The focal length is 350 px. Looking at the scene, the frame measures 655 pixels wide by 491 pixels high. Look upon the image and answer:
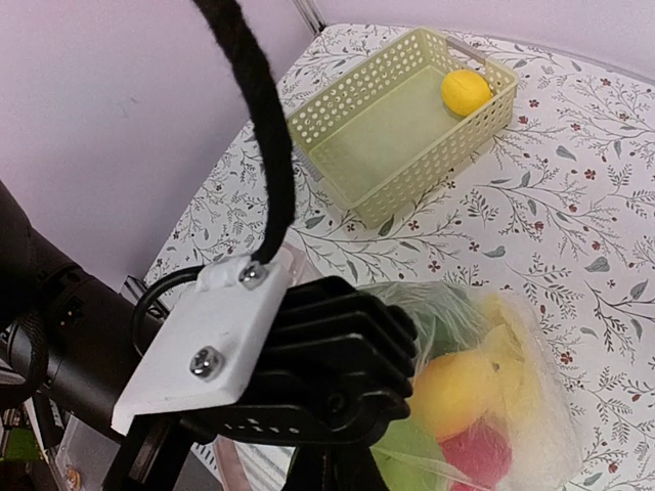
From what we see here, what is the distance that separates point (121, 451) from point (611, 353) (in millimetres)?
428

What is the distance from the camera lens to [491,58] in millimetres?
392

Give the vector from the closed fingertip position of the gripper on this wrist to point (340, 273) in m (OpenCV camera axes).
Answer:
(0.013, -0.013, 0.364)

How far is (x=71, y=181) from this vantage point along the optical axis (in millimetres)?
488

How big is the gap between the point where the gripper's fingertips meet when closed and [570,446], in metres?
0.340

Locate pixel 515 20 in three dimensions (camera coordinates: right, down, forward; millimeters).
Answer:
(325, -390, 464)

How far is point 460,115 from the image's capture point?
45.1cm

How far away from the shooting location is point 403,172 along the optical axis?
15.11 inches

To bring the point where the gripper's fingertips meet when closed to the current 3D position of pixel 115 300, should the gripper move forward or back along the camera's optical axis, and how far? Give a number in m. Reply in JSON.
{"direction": "forward", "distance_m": 0.026}

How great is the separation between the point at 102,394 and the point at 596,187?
20.02 inches

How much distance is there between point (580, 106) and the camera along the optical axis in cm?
39.8

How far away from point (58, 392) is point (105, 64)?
1.893 ft

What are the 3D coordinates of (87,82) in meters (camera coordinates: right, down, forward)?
(-0.402, -0.269, 0.441)

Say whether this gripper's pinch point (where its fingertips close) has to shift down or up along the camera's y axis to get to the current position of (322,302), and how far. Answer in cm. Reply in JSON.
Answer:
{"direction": "up", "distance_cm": 4.1}

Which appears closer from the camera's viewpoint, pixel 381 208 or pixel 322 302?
pixel 322 302

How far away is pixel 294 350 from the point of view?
62mm

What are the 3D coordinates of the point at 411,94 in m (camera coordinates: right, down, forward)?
(0.135, -0.243, 0.524)

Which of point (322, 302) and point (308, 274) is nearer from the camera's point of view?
point (322, 302)

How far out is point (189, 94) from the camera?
0.605 meters

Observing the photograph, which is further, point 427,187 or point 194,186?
point 194,186

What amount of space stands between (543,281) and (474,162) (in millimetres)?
186

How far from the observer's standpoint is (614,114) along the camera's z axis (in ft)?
1.212

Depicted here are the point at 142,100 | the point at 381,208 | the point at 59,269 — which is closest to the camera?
the point at 59,269

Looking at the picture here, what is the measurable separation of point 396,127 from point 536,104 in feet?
0.732

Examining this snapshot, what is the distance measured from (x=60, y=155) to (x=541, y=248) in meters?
0.726

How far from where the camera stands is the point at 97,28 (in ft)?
1.346

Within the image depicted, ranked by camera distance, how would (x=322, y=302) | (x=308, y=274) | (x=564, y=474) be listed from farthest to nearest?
(x=308, y=274), (x=564, y=474), (x=322, y=302)
